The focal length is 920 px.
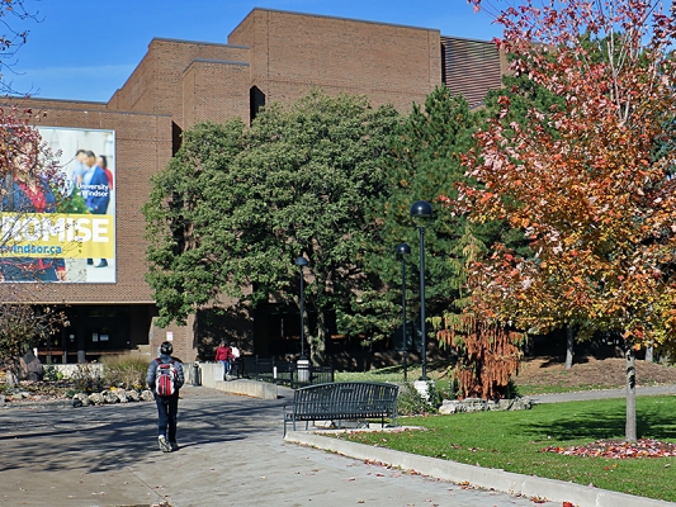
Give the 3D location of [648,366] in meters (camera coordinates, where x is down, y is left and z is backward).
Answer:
(4.22, -11.56, -34.47)

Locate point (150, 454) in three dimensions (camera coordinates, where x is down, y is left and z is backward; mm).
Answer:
(3110, 2904, -14237)

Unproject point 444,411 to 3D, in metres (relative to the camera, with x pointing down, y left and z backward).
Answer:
(3.43, -2.32, -20.09)

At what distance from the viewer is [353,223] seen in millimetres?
39731

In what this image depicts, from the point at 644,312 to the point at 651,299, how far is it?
1.71ft

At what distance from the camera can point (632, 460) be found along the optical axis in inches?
454

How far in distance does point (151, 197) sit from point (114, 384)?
15409mm

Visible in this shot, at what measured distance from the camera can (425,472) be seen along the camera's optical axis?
11.2 meters

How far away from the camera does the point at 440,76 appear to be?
53.3 metres

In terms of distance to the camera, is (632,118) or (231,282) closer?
(632,118)

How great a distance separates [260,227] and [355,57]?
1525cm

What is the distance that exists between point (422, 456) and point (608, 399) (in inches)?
537

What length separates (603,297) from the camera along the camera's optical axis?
12438 mm

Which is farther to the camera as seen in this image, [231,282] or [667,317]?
[231,282]

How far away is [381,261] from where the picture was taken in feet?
121

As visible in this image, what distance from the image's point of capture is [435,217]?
3505cm

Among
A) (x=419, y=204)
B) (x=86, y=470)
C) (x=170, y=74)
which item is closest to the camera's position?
(x=86, y=470)

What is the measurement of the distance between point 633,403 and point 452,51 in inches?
1757

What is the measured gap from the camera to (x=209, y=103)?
45858mm

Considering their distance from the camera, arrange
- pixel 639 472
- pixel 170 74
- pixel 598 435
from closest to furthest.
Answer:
1. pixel 639 472
2. pixel 598 435
3. pixel 170 74

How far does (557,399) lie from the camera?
24.5 metres

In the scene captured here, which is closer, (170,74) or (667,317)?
(667,317)

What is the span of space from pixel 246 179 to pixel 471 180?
11474 mm
